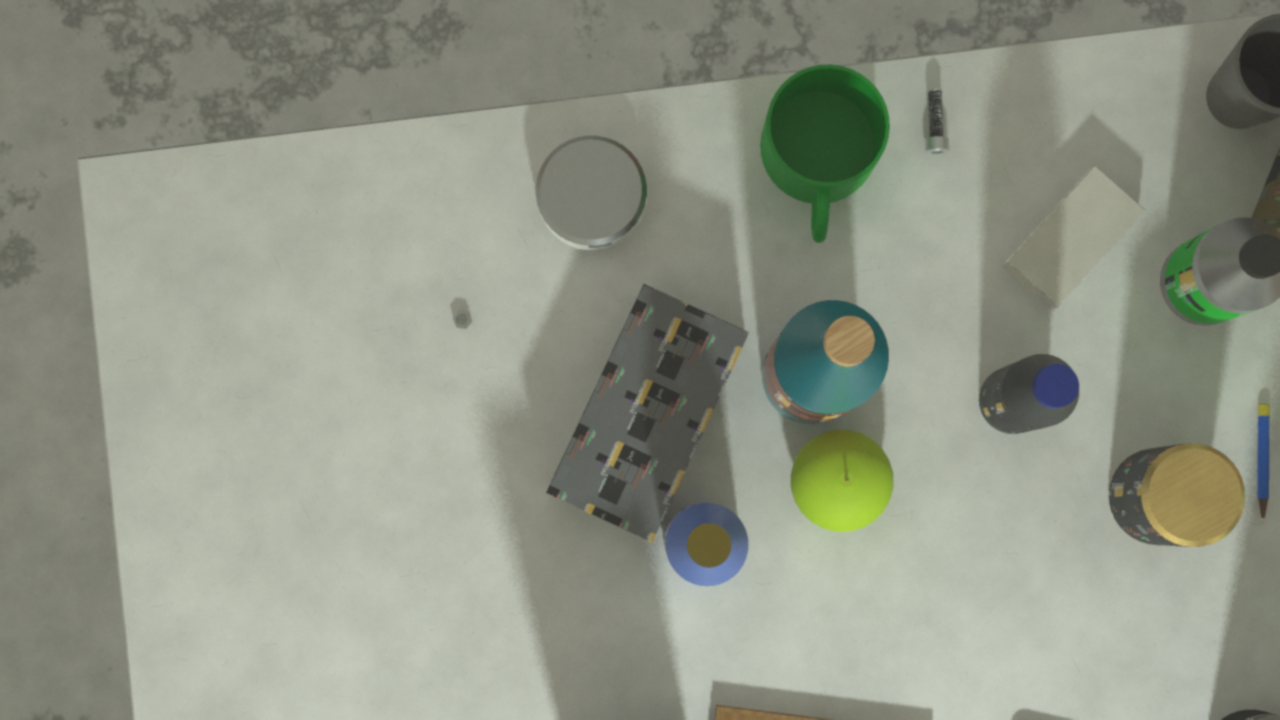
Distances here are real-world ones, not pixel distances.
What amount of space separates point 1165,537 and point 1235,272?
19.4 cm

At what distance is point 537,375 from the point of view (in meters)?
1.511

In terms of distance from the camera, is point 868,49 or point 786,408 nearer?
point 786,408

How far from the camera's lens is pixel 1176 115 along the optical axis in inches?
60.02

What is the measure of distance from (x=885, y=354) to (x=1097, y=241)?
268mm

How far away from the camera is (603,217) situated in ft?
4.874

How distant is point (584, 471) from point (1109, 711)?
1.447 ft

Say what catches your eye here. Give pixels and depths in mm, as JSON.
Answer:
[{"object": "mug", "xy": [824, 137], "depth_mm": 1521}, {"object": "cup", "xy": [1256, 75], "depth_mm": 1522}]

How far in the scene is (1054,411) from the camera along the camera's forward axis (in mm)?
1365

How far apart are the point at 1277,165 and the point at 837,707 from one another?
0.536 m

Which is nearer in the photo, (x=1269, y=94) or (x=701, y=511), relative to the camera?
(x=701, y=511)

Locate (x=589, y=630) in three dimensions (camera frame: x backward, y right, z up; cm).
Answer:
(-149.5, -3.9, -20.7)

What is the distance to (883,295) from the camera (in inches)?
59.63

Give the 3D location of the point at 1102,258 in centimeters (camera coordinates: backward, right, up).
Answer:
(-149.1, 35.2, 7.7)

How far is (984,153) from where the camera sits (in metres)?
1.523

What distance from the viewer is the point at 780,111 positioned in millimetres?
1523

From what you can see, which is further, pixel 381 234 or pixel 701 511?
pixel 381 234

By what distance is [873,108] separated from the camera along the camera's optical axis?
1.480 metres
